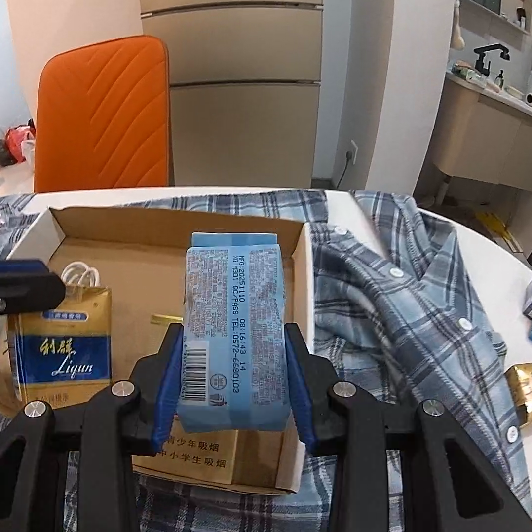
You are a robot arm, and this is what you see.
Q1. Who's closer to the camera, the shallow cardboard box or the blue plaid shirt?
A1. blue plaid shirt

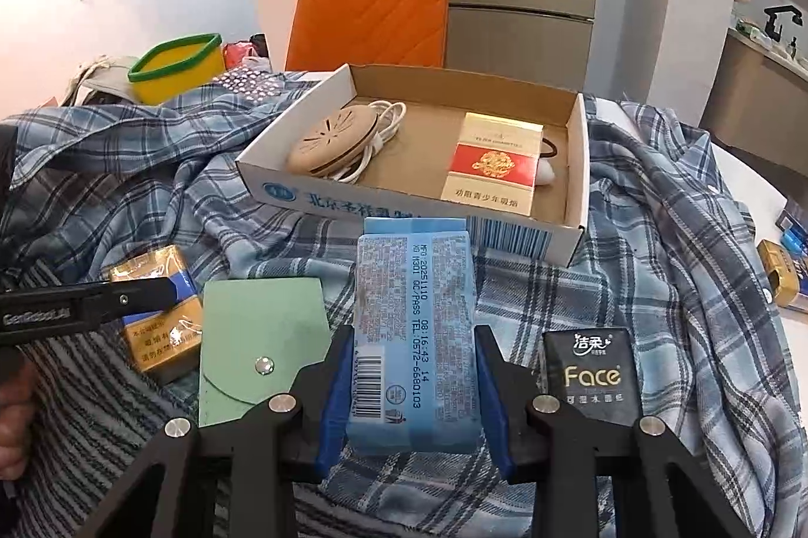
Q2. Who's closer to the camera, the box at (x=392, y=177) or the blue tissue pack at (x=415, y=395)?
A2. blue tissue pack

